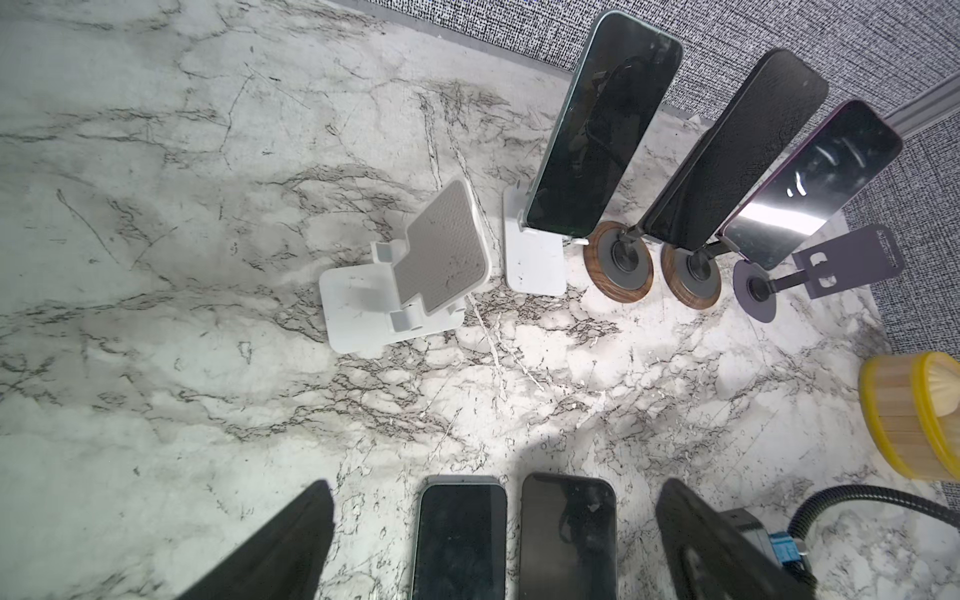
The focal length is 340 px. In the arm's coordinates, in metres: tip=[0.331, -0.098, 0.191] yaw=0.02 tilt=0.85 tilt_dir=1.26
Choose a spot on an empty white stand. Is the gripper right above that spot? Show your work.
Empty white stand: pixel (436, 249)
Spot straight below the gripper: (405, 455)
Gap right in the image: about -0.002 m
Gap up in the image: about 0.121 m
Image right, in the arm's axes = (cos(yaw), sin(yaw)) = (cos(0.02), sin(0.02)) = (1.000, 0.020)
Image up, in the arm's axes = (-sin(yaw), cos(yaw)) = (-0.020, 1.000)
Move = gap right * image right + gap up * image up = -0.002 * (1.000, 0.020) + 0.121 * (-0.020, 1.000) = (-0.004, 0.121) m
Goal = tip + move = (0.331, -0.098) + (-0.004, 0.121) = (0.327, 0.023) m
Length of the move = sqrt((-0.004)^2 + 0.121^2) = 0.121 m
Lined up (within 0.02 m)? 0.121 >= 0.02, so no
